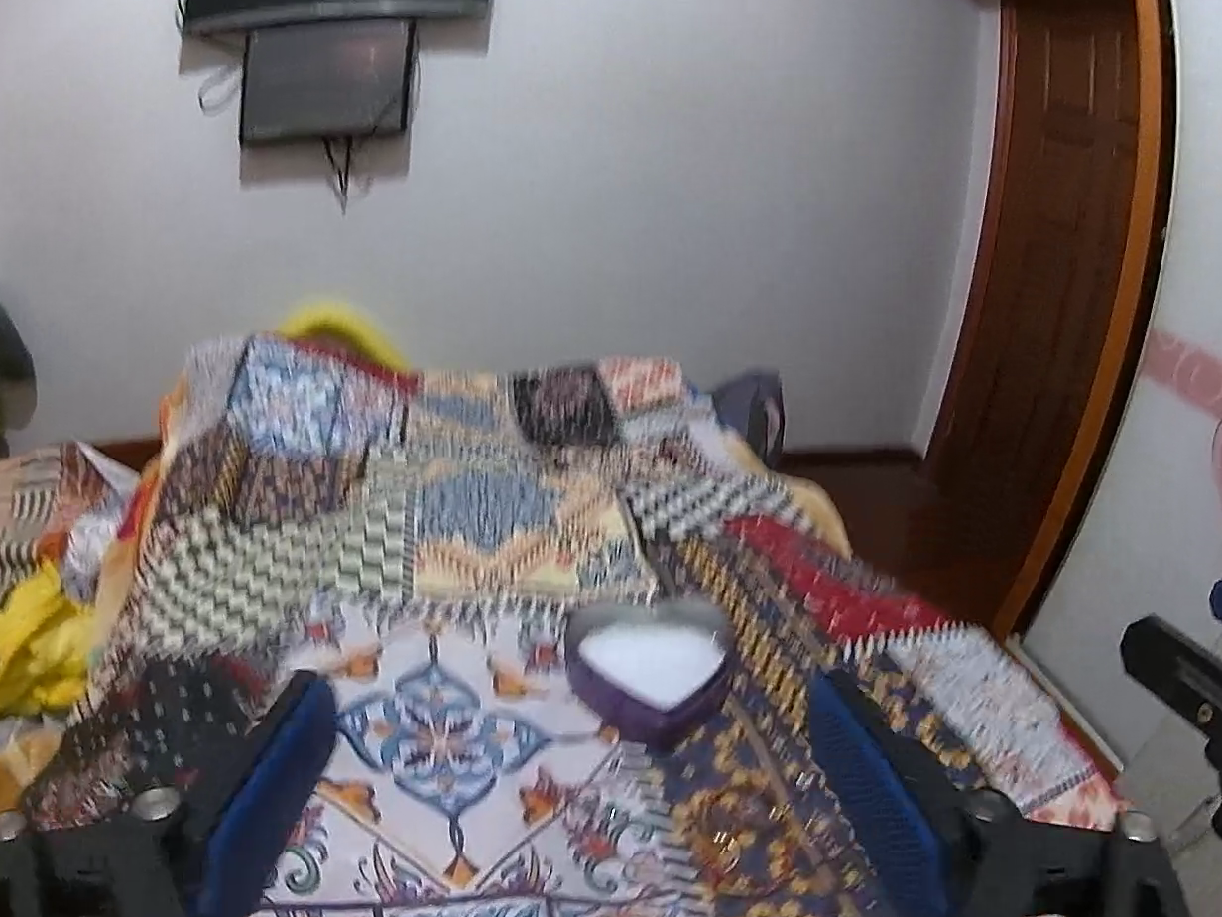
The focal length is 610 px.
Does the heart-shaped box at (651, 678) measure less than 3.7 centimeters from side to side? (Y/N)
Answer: N
